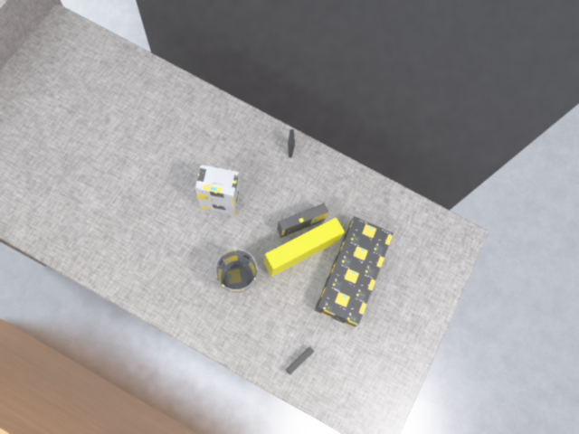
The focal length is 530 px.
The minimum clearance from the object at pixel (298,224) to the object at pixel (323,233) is 21 mm.
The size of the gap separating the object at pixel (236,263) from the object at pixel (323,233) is 26 mm.
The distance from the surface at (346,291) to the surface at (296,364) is 174 mm.
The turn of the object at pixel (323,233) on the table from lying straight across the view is 29°.
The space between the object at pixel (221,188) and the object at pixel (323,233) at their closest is 121 mm.
